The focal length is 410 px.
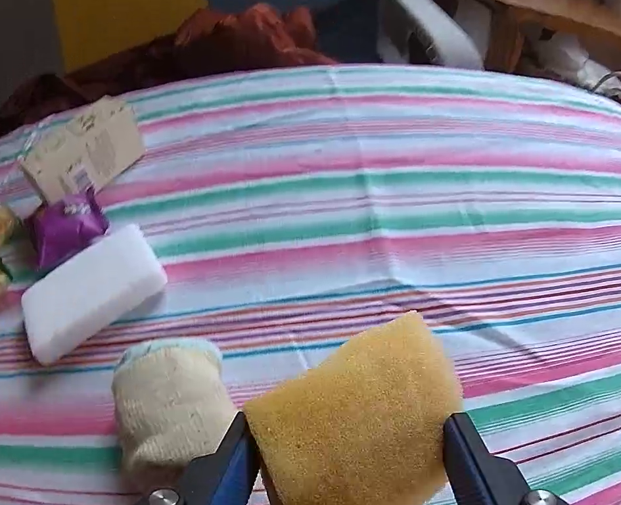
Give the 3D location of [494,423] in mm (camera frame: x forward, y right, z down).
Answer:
(172, 91, 83)

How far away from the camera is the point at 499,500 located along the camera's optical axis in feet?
0.216

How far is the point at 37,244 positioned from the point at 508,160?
1.221 ft

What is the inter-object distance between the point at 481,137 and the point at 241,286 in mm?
242

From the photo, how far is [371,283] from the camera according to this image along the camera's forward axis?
0.759ft

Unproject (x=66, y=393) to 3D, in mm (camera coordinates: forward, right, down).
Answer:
(194, -145, 75)

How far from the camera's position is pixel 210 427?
0.472 feet

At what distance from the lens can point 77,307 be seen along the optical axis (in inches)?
8.27

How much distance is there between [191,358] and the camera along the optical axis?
6.70 inches

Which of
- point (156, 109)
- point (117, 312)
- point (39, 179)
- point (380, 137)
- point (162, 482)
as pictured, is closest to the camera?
point (162, 482)

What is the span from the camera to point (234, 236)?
26.2 cm

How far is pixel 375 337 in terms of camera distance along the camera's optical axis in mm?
122

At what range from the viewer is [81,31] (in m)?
0.743

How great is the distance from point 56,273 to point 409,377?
23.2cm

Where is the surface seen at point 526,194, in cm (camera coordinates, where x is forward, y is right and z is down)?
(27.8, 16.3, -5.0)

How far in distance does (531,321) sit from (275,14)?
0.443 metres

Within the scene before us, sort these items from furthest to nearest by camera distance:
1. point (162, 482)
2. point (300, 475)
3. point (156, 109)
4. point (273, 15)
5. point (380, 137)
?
point (273, 15)
point (156, 109)
point (380, 137)
point (162, 482)
point (300, 475)

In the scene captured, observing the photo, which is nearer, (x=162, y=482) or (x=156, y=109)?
(x=162, y=482)

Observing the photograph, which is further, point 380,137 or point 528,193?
point 380,137

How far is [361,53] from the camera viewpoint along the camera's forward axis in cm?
85.7

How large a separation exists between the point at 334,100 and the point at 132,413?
0.315m

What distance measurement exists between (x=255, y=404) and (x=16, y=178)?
1.275 feet

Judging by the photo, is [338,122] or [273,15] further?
[273,15]
